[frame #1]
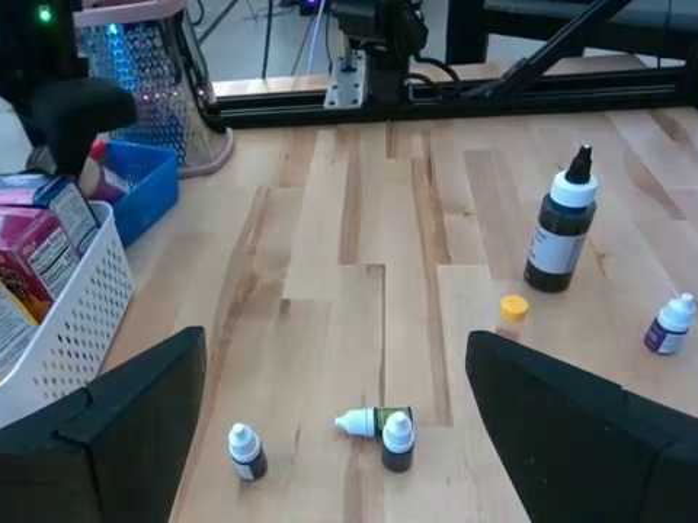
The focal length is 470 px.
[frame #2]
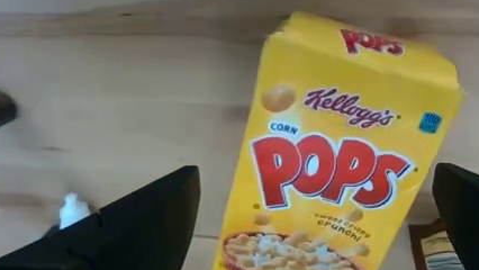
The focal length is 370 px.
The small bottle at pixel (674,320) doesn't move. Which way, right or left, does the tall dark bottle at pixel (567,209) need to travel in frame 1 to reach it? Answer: Right.
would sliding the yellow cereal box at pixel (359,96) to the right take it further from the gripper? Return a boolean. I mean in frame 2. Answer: True
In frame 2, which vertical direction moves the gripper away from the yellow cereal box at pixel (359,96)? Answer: Down.
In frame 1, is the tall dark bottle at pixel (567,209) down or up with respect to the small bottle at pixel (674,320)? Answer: Up.
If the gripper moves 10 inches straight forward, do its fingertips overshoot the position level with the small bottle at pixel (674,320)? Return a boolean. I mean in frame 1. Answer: True
